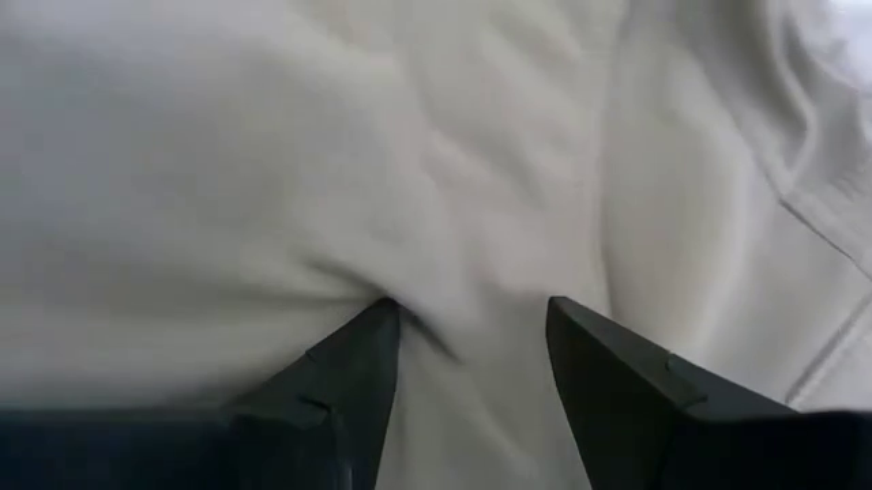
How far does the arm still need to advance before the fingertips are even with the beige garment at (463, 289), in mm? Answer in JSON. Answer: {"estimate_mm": 7}
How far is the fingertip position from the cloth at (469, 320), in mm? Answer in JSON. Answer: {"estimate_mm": 6}
